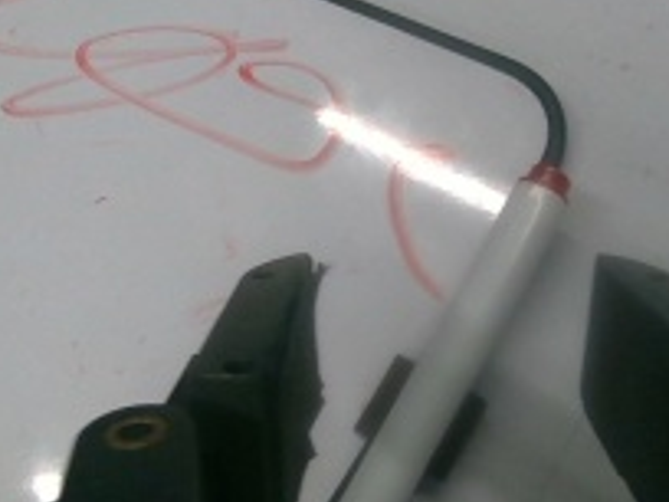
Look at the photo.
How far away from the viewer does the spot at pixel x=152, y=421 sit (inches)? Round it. Somewhere near 3 inches.
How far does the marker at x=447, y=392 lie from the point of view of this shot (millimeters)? Roughly 127 millimeters.
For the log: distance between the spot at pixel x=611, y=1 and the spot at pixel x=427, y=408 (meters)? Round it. 0.10 meters or so.
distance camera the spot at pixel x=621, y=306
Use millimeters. Depth: 89 millimeters.
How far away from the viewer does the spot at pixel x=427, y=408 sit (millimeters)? Maybe 126 millimeters.
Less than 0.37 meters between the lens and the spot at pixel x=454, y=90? Yes.
